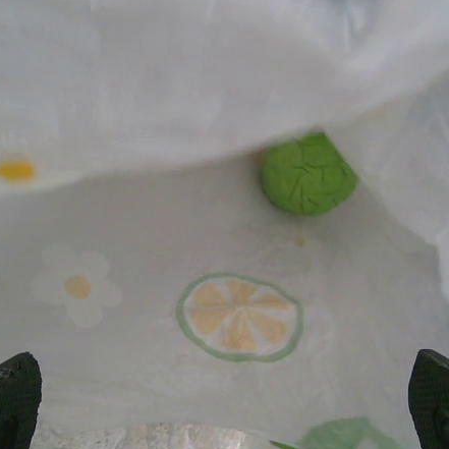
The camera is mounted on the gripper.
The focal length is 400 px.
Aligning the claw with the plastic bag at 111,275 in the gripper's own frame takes 6.3 centimeters to the left and 5.0 centimeters down.
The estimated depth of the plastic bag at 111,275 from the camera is 22.4 centimeters.
